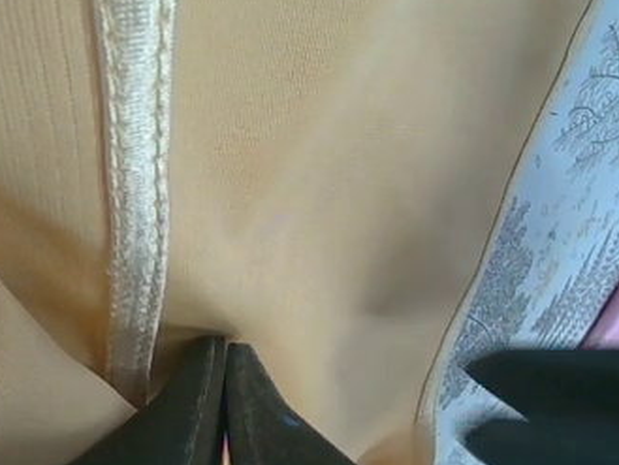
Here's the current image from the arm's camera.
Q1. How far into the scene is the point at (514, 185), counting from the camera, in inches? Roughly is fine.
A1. around 9 in

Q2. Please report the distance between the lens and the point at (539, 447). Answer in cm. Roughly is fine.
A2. around 18 cm

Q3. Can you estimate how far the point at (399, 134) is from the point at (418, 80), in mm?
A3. around 13 mm

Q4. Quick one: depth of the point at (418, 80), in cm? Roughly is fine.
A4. around 17 cm

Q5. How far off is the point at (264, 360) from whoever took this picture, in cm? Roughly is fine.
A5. around 16 cm

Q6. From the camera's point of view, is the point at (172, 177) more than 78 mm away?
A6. yes

